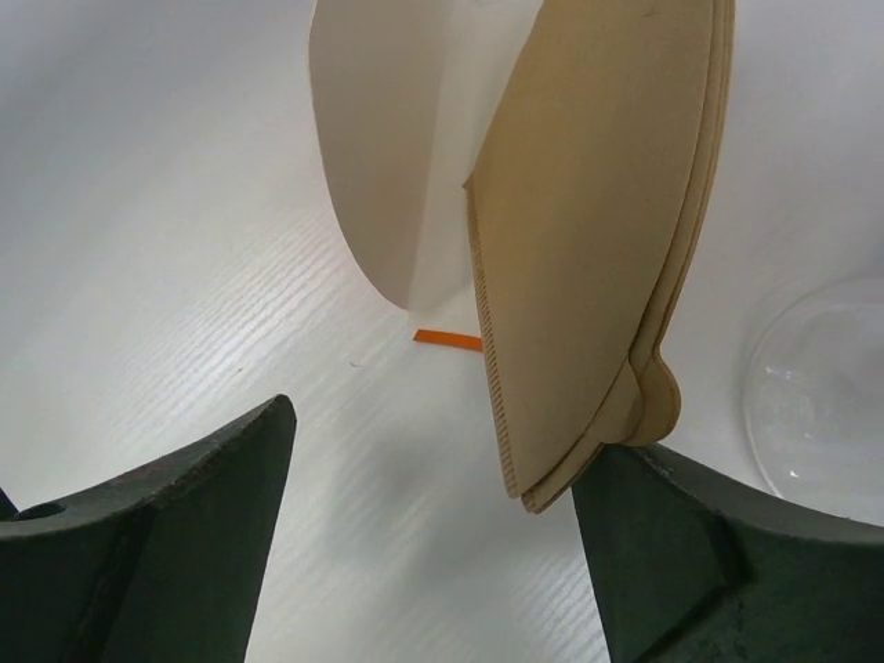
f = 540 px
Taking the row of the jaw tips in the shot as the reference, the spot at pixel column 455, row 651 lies below it.
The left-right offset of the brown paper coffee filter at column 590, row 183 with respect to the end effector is 3.3 cm right.
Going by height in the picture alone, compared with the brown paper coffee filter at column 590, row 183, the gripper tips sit lower.
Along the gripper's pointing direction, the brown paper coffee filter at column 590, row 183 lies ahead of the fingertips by 1.0 cm.
